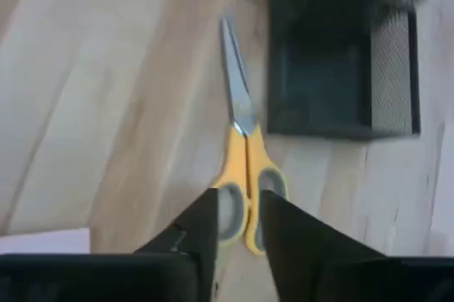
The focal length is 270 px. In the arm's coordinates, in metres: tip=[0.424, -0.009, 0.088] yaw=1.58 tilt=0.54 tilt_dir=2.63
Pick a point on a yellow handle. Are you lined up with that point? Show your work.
Yellow handle: pixel (230, 184)
Spot straight below the gripper: (187, 190)
Gap right in the picture ≈ 0.034 m
Gap up in the picture ≈ 0.005 m
Picture right, in the arm's axes = (cos(yaw), sin(yaw)) = (cos(1.58), sin(1.58)) = (-0.009, 1.000)
Picture up, in the arm's axes = (-sin(yaw), cos(yaw)) = (-1.000, -0.009)
Move = gap right × picture right + gap up × picture up = 0.034 × (-0.009, 1.000) + 0.005 × (-1.000, -0.009) = (-0.005, 0.034) m
Goal = tip + move = (0.424, -0.009) + (-0.005, 0.034) = (0.419, 0.025) m
Length of the move = √((-0.005)² + 0.034²) = 0.034 m
Lined up (within 0.02 m)? 0.034 ≥ 0.02, so no
